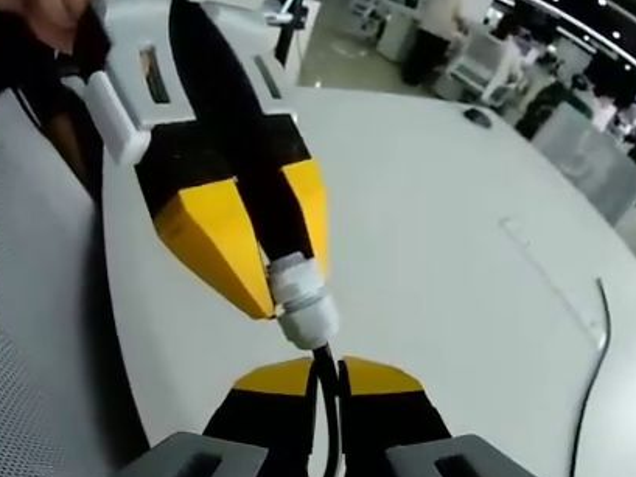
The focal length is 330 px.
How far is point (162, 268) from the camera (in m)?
0.286
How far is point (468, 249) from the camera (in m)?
0.439
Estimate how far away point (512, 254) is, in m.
0.461
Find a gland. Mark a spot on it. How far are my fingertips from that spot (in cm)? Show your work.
Where the fingertips would meet: at (326, 350), depth ≈ 12.5 cm
Gland: at (305, 294), depth ≈ 10.3 cm
Ahead = object depth − fingertip depth = 10.3 − 12.5 = -2.2 cm
Right of the fingertips ≈ -0.7 cm
Down from the fingertips ≈ -3.2 cm
Distance = √(ahead² + right² + down²) = √((-2.2)² + (-0.7)² + (-3.2)²) = 3.9 cm
